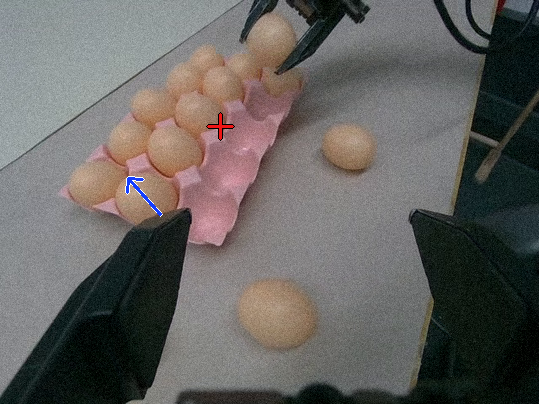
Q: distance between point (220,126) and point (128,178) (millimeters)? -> 91 millimetres
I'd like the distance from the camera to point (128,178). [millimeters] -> 235 millimetres
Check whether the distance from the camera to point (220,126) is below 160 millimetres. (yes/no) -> no
